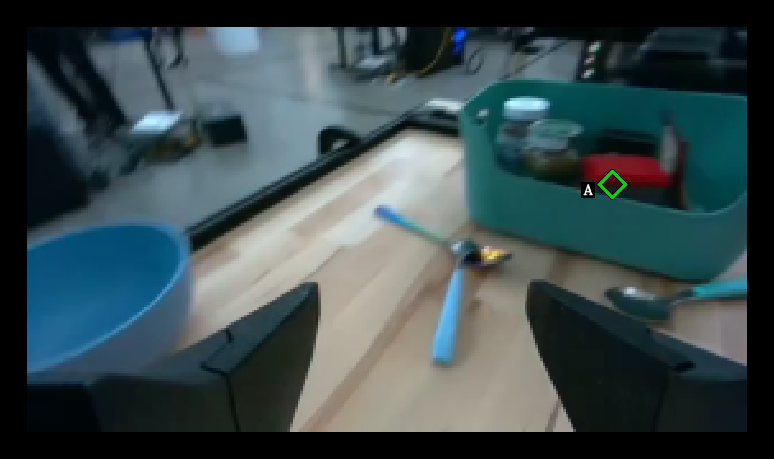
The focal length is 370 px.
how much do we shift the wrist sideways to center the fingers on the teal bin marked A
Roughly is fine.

right 19 centimetres

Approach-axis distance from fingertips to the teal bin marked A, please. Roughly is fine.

around 22 centimetres

